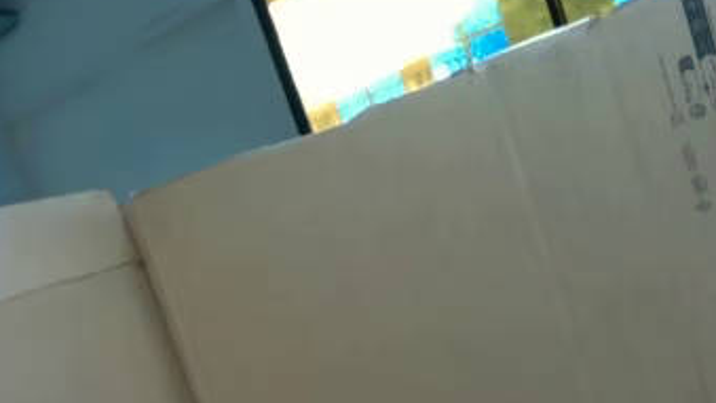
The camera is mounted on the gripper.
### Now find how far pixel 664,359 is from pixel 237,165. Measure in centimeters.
I'd say 65.4 centimeters.

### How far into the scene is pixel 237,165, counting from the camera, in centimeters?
Approximately 105.5 centimeters.

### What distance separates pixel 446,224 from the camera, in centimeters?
It's 88.5 centimeters away.

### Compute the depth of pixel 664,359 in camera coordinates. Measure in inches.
Its depth is about 30.3 inches.

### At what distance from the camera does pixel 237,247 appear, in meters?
It's 1.089 meters away.

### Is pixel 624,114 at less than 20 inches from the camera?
No

